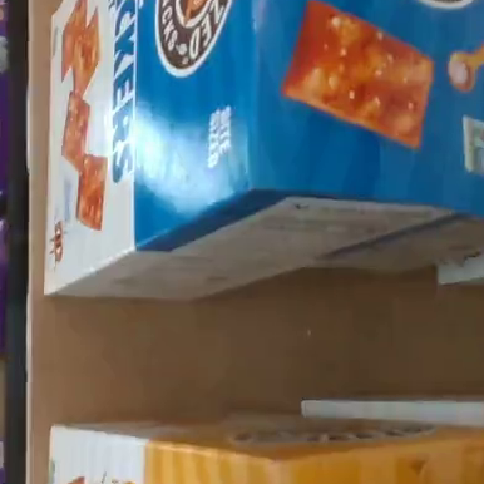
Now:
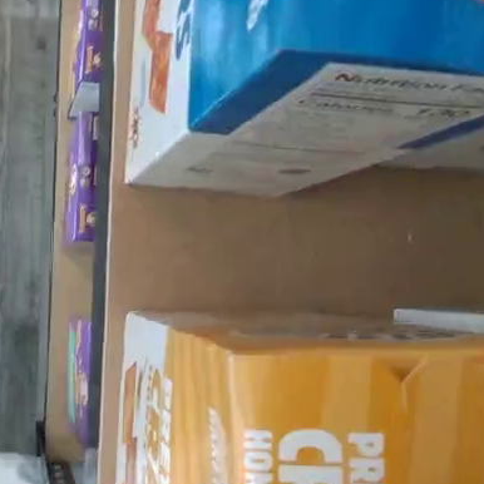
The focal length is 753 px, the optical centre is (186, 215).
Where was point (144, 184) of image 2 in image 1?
[64, 296]
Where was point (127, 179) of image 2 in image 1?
[46, 291]
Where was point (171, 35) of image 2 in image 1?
[104, 159]
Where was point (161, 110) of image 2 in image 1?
[95, 228]
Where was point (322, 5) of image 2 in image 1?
[284, 151]
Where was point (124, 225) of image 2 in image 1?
[45, 337]
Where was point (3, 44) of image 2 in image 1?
out of view
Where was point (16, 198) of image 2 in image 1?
out of view
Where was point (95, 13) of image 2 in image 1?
out of view
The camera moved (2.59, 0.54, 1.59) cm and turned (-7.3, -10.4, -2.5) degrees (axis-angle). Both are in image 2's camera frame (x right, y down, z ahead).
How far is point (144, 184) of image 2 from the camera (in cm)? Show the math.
Same point in image 1: (64, 296)
Lens distortion: small
With the camera's turn undone = (64, 296) rotated by (7.3, 10.4, 2.5) degrees = (201, 197)
Disparity in x = 201 - 144 = 57 px
Pixels from centre = 201 - 186 = 15 px
Depth = (focal length × move right - pixels from centre × move ahead) / disparity = (753 × 2.59 - 15 × 1.59) / 57 = (1950.27 - 23.85) / 57 = 1926.42 / 57 = 33.8 cm
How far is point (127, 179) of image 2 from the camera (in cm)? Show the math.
Same point in image 1: (46, 291)
Lens distortion: small
With the camera's turn undone = (46, 291) rotated by (7.3, 10.4, 2.5) degrees = (184, 191)
Disparity in x = 184 - 127 = 57 px
Pixels from centre = 184 - 186 = -2 px
Depth = (focal length × move right - pixels from centre × move ahead) / disparity = (753 × 2.59 - (-2) × 1.59) / 57 = (1950.27 - (-3.18)) / 57 = 1953.45 / 57 = 34.3 cm
